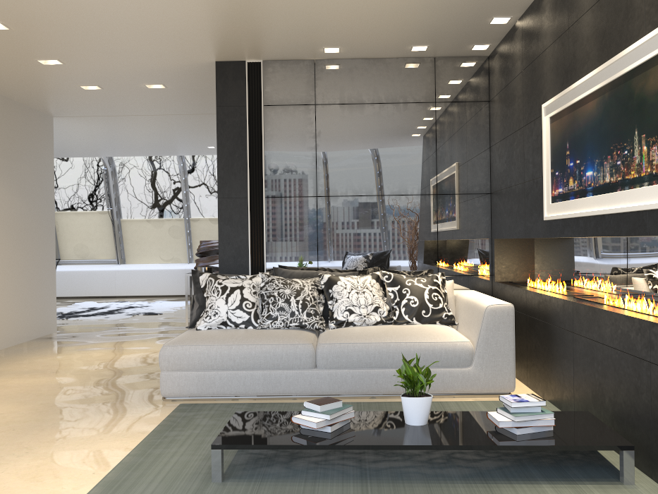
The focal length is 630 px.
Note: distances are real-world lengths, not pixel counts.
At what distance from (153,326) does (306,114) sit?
4.40 m

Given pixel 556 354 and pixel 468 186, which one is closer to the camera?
pixel 556 354

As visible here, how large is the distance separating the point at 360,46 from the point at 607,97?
2.73m

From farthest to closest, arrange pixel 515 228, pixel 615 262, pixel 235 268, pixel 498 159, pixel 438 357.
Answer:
pixel 235 268, pixel 498 159, pixel 515 228, pixel 438 357, pixel 615 262

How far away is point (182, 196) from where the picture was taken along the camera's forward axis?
13.4 meters

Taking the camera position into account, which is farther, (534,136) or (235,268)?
(235,268)

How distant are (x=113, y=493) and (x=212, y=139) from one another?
816 cm

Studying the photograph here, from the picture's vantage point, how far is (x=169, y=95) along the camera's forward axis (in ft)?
24.0

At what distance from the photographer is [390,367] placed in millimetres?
4583

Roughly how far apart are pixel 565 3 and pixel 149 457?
3.67 m

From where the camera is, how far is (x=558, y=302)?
164 inches

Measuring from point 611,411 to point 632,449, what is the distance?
510 mm

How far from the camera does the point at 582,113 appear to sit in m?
3.68

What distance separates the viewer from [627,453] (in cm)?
290

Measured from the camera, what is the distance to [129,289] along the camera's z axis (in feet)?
44.7

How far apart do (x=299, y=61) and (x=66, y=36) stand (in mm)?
2048

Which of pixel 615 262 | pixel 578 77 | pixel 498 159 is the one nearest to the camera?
pixel 578 77

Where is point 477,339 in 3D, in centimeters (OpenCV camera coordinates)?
(109, 68, 459)

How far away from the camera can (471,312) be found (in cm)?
494

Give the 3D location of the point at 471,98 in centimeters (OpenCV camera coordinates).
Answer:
(135, -141, 594)

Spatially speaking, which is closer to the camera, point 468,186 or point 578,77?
point 578,77

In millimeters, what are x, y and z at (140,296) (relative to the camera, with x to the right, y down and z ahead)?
(-4208, 1111, 13986)

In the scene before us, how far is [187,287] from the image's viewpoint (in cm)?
610
